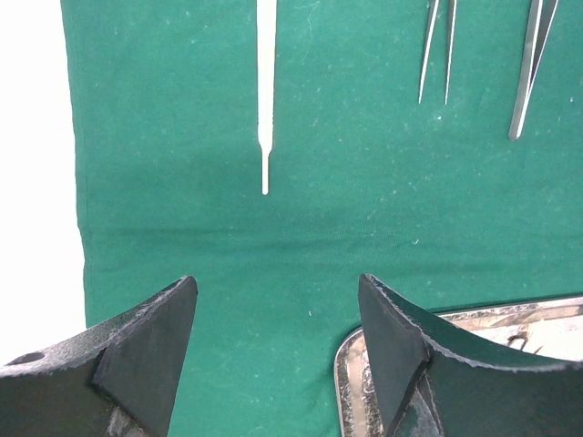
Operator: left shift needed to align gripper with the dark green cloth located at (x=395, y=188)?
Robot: No.
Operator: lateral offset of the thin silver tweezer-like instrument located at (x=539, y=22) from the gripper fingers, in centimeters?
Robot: Right 16.2 cm.
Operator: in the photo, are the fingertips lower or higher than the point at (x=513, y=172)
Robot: Lower.
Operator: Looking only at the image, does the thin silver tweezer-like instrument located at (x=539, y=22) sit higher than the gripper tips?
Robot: Yes.
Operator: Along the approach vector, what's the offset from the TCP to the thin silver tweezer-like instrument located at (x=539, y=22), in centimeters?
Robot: Roughly 16.0 cm.
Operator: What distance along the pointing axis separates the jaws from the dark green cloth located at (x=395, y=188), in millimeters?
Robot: Roughly 96 mm.
